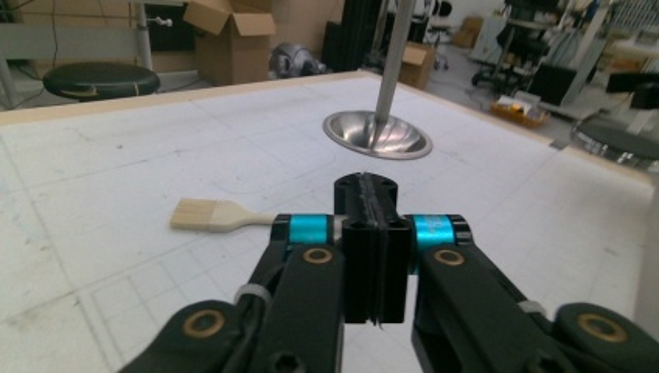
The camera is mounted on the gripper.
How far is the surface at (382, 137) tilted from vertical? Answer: 82°
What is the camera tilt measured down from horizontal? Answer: 32°
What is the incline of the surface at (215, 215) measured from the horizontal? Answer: 2°
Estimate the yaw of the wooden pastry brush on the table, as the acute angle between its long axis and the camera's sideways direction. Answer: 5°
